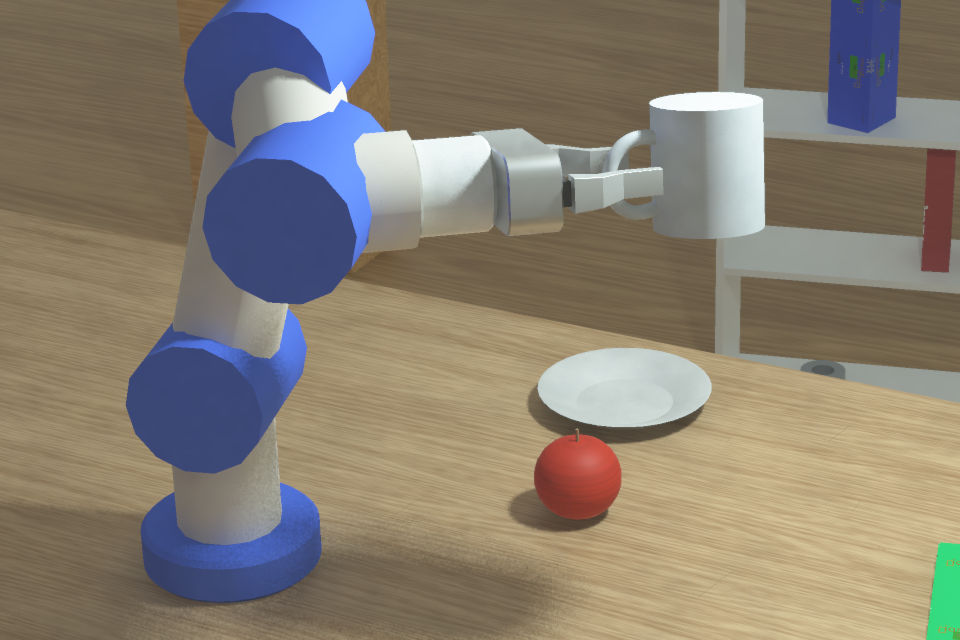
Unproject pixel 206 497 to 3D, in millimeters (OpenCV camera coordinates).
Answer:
(-199, 129, 1843)

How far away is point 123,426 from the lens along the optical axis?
2.105 meters

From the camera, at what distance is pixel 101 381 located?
2.181m

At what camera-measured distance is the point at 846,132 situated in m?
3.315

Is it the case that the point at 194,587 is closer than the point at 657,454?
Yes

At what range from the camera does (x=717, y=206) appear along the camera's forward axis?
167.3cm

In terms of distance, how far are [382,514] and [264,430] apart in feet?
0.625

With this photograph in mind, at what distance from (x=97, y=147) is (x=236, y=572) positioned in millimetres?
2733

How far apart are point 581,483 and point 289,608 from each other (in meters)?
0.241

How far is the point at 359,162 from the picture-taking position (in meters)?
1.623

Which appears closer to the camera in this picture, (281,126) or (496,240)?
(281,126)

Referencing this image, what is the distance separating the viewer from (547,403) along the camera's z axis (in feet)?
6.828

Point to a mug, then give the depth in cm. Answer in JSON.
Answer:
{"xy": [701, 165], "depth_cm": 166.7}

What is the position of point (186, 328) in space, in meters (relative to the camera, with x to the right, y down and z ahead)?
(-0.207, 0.006, 1.792)

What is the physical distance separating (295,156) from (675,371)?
2.092ft

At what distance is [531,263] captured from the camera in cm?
398.0

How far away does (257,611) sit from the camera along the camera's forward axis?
1840mm
